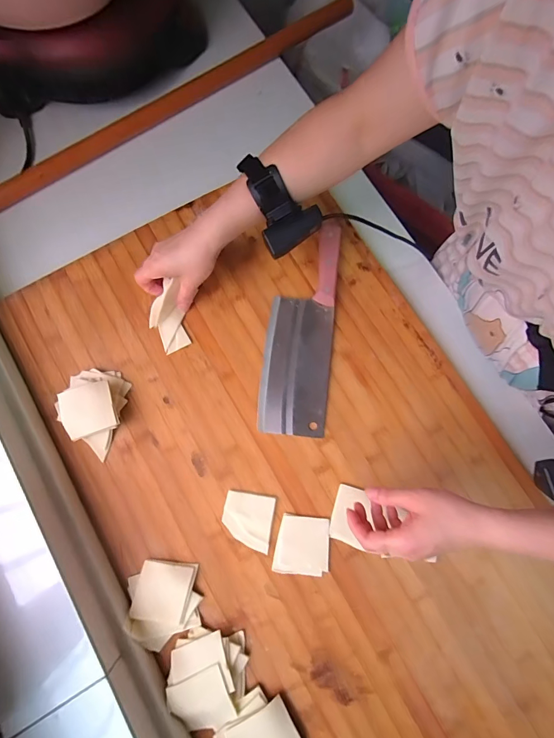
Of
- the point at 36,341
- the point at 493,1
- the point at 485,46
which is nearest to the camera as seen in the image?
the point at 493,1

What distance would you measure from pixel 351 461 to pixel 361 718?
10.67 inches

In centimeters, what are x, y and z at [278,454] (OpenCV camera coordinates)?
(0.2, 10.7, 45.0)

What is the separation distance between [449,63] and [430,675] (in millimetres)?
578

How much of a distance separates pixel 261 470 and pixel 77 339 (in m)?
0.295

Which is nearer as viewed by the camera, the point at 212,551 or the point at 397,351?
the point at 212,551

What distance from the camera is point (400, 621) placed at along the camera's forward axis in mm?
411

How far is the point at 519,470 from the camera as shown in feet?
1.509

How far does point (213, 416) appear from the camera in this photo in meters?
0.458

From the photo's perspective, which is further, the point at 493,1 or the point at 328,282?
the point at 328,282

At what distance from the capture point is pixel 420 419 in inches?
18.54

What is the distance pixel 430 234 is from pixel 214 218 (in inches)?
42.19

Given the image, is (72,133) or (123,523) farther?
(72,133)

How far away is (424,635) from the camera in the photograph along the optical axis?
40.8cm

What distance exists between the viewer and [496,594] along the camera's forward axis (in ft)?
1.400

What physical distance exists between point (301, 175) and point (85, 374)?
1.158 feet

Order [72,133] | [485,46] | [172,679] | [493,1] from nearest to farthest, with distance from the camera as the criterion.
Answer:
[493,1]
[485,46]
[172,679]
[72,133]

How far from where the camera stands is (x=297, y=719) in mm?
393

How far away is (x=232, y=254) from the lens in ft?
1.645

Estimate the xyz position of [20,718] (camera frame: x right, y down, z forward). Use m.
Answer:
(-0.250, 0.340, 0.350)

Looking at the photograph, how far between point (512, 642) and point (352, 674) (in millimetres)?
189

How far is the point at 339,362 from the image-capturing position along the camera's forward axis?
1.570 ft

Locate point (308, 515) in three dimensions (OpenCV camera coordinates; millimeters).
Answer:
(38, 176, 431)
